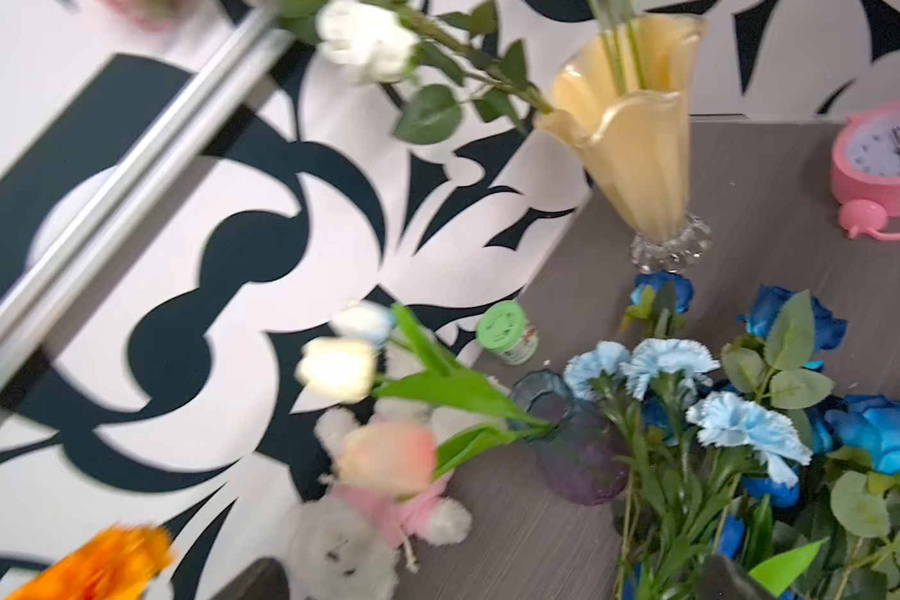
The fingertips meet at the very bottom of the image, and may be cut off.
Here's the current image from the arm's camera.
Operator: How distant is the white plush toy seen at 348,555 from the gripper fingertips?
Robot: 42.1 centimetres
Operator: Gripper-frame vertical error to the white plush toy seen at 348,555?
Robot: down: 31.0 centimetres
